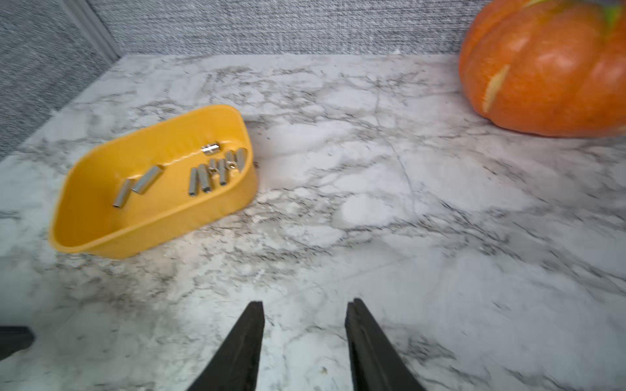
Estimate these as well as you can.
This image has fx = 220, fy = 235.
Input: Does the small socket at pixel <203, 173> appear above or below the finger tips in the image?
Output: Above
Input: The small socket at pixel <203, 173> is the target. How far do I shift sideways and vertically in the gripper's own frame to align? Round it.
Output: Left by 16cm; down by 4cm
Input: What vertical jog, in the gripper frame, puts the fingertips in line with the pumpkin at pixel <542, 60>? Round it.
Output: Up by 10cm
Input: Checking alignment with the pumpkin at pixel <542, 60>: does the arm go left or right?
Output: Right
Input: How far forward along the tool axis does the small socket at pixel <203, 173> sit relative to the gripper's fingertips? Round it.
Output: 25cm
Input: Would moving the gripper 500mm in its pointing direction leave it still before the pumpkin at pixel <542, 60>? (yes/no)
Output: No
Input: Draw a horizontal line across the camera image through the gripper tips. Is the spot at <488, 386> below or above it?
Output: Below
